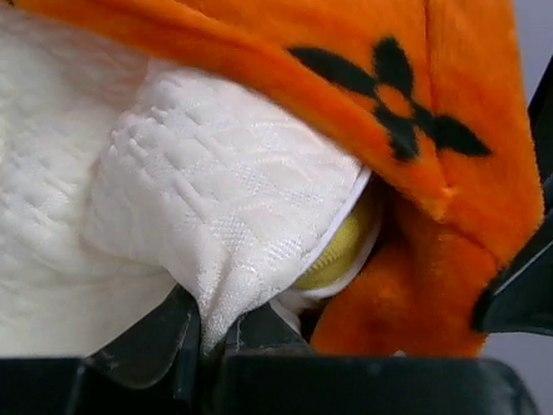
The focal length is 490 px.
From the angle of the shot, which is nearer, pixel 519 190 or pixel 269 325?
pixel 269 325

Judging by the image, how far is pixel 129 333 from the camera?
9.0cm

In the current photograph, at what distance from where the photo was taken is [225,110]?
144mm

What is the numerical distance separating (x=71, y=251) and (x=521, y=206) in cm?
14.4

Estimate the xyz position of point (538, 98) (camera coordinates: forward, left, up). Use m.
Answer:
(0.196, -0.100, 0.042)

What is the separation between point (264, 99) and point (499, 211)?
0.259 feet

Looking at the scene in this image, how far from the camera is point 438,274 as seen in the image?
153 millimetres

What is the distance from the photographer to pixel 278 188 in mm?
132

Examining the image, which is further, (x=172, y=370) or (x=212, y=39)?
(x=212, y=39)

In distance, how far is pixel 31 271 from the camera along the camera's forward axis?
163 millimetres

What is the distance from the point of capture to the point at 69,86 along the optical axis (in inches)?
7.42

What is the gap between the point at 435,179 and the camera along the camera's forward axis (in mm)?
154

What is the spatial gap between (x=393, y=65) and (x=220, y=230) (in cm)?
8.2

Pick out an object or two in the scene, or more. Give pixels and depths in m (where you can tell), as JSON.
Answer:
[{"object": "pillow", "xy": [39, 230], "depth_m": 0.161}, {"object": "yellow band", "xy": [340, 253]}]

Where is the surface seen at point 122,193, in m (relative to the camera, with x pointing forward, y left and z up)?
(0.143, 0.046, 0.004)

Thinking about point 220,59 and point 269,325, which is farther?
point 220,59

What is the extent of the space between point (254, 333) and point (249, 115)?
0.241 ft

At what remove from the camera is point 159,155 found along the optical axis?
0.452 feet
